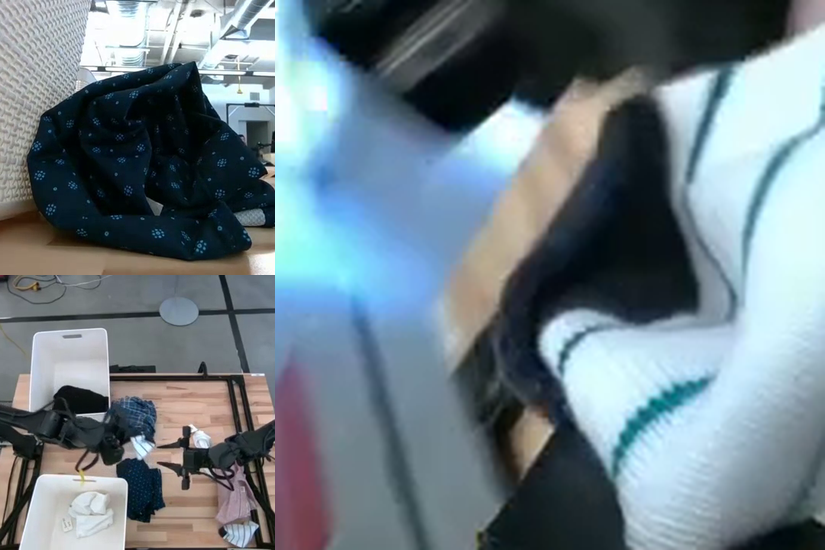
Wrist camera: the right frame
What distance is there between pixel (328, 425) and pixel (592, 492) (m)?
3.176 m or so.

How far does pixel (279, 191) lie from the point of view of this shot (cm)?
Close to 397.5 cm.

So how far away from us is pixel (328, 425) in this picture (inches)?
It's about 123.8 in away.

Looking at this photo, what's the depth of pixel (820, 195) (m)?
About 0.089 m.

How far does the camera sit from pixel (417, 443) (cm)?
I'd estimate 264.0 cm.

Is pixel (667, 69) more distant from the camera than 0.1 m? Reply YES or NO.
YES

